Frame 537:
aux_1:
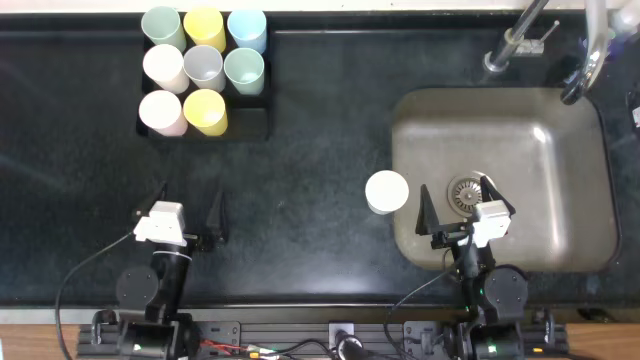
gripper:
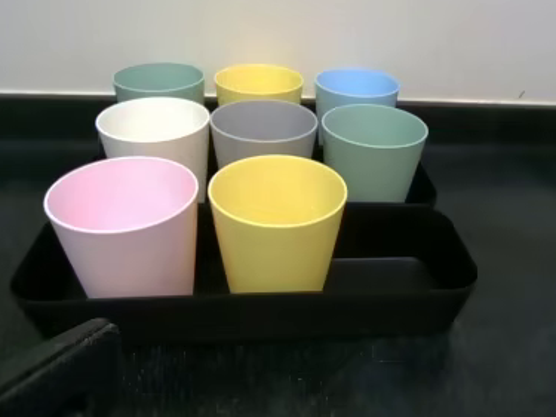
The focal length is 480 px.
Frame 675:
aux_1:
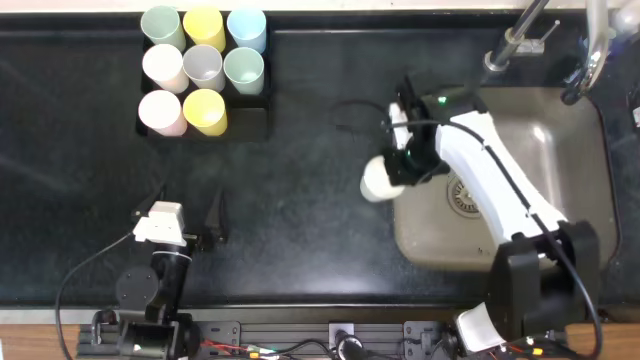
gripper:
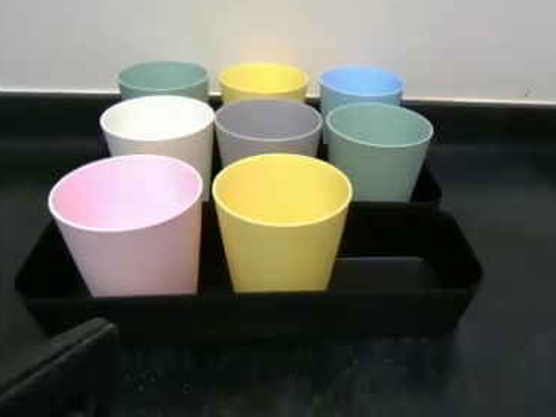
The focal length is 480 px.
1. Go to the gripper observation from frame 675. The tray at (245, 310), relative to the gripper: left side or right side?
left
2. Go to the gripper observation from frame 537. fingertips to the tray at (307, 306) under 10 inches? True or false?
true
